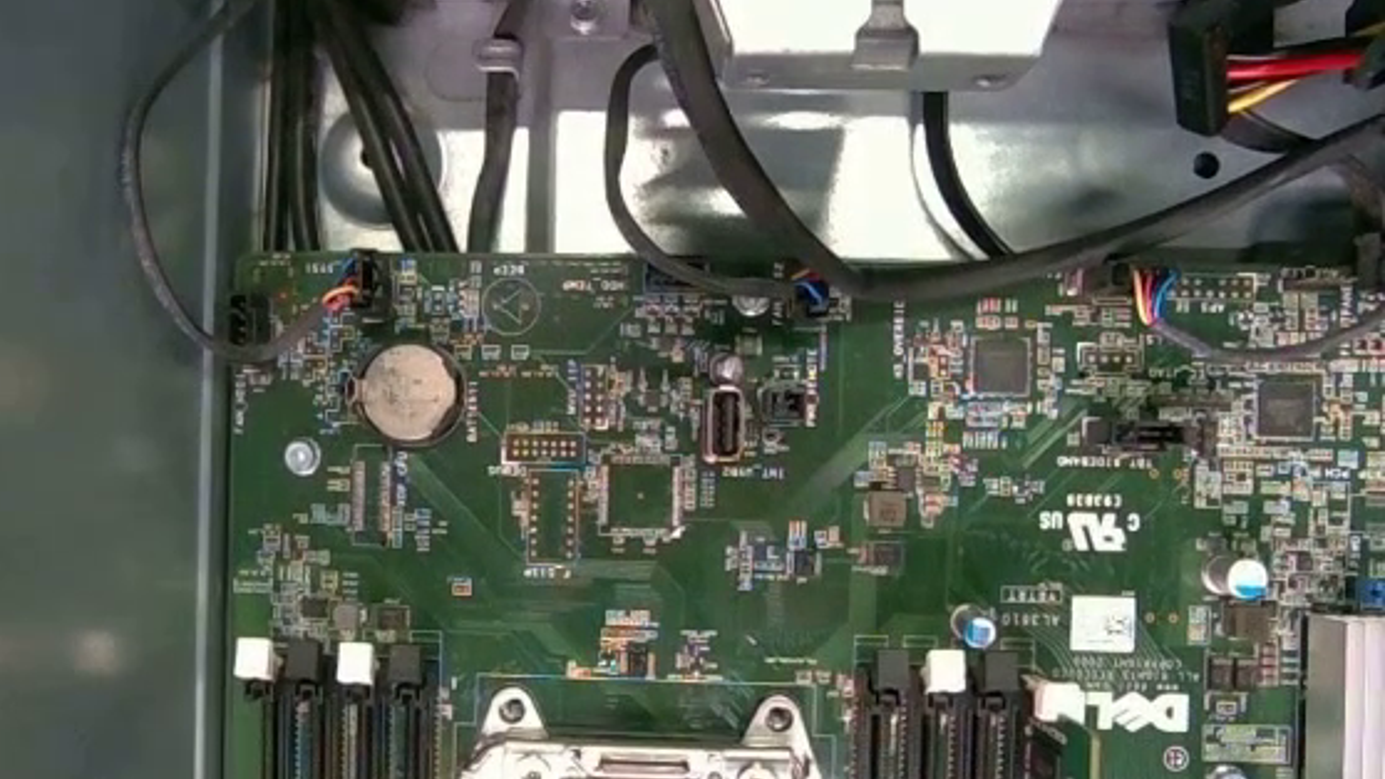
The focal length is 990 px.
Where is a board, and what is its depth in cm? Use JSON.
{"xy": [686, 512], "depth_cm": 20.6}
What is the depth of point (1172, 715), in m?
0.201
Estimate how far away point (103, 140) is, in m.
0.164
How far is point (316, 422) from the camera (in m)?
0.210
